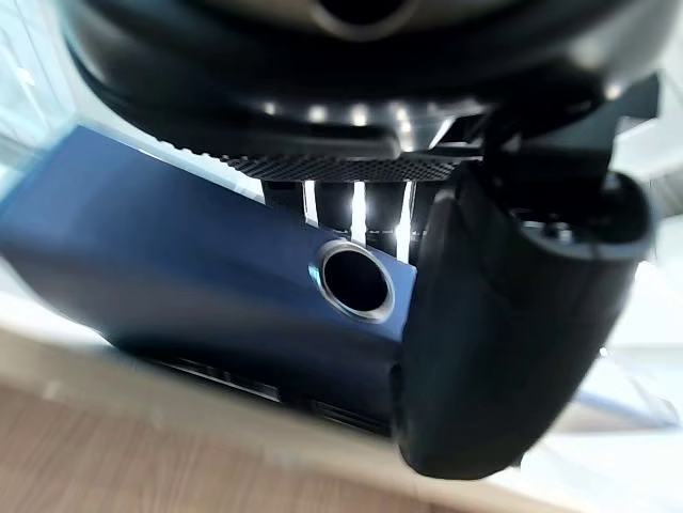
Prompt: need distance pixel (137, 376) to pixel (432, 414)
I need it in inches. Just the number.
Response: 4.0

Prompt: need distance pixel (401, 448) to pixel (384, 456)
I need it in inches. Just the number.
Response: 3.1

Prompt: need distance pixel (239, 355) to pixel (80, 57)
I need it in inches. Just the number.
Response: 3.5

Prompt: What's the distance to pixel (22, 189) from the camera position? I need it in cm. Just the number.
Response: 7.5

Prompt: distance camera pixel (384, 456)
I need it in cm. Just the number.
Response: 14.4

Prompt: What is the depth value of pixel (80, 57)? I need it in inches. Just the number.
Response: 1.8

